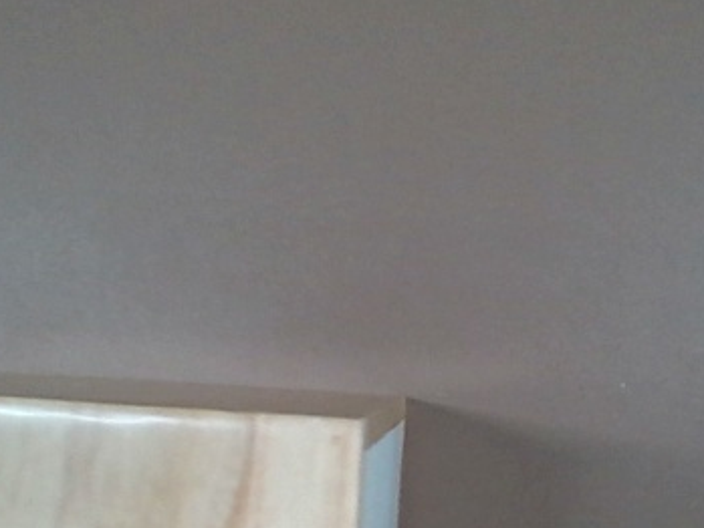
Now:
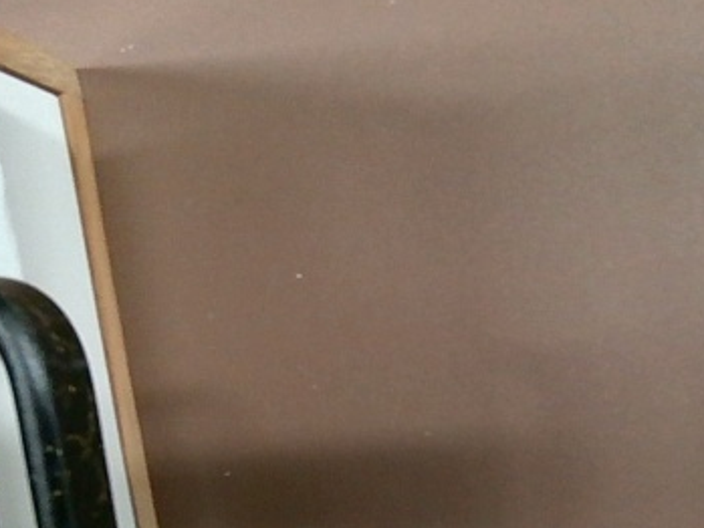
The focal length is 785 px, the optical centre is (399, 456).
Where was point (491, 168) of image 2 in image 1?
[651, 519]
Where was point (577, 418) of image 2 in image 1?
out of view
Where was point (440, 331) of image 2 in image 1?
out of view
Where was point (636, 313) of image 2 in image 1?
out of view
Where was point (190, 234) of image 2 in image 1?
[457, 513]
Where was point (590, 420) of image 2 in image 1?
out of view
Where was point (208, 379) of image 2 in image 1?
out of view
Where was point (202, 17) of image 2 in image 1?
[496, 391]
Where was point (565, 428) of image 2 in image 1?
out of view
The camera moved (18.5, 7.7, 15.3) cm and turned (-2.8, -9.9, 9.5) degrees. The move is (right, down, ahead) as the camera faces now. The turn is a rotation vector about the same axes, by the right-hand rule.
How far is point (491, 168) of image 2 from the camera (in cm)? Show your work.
In image 1: (651, 519)
Lens distortion: small
With the camera's turn undone = (651, 519) rotated by (2.8, 9.9, -9.5) degrees = (814, 427)
Parallax in x = 814 - 491 = 323 px
Pixels from centre = 814 - 399 = 415 px
Depth = (focal length * move right - pixels from centre * move ahead) / parallax = (785 * 18.5 - 415 * 15.3) / 323 = (14522.5 - 6349.5) / 323 = 8173 / 323 = 25.3 cm
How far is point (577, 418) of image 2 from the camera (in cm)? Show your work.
In image 1: out of view, so can't triangulate
Estimated depth ≈ 25.6 cm
